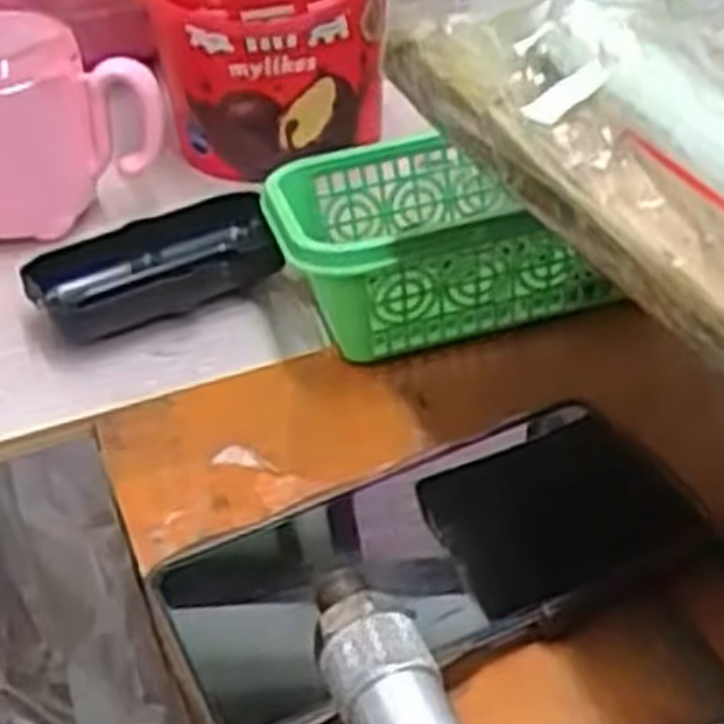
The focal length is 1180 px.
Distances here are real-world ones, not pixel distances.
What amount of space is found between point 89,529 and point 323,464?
0.44 m

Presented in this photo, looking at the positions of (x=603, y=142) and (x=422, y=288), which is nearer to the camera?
(x=603, y=142)

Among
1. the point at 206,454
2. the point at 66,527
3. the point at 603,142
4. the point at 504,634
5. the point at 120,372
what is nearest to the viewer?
the point at 603,142

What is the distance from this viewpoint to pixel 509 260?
444 millimetres

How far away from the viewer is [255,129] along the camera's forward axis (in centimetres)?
57.2

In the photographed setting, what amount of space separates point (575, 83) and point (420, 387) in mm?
155

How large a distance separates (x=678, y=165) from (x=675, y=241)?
0.02 meters

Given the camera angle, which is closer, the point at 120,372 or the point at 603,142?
the point at 603,142

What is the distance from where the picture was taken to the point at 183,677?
1.122 ft

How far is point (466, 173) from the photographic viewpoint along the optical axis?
1.679 ft

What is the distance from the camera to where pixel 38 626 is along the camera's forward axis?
86.3 cm

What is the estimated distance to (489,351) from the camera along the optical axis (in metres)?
0.47

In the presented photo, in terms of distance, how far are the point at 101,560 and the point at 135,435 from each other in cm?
33.2

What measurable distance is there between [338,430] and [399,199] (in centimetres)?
12.5

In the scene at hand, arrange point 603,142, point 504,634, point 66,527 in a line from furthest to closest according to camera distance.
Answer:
1. point 66,527
2. point 504,634
3. point 603,142

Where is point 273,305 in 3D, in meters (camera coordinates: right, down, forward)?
(-0.038, -0.025, 0.509)

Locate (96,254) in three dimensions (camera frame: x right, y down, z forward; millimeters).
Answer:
(-115, -47, 509)

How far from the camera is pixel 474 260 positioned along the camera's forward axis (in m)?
0.44

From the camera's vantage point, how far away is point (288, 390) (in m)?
0.45

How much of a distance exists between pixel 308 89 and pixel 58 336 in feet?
0.56

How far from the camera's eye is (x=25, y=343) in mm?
493

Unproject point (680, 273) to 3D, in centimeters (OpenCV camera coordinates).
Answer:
(7.1, -2.0, 26.5)

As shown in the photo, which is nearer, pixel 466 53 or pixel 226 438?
pixel 466 53
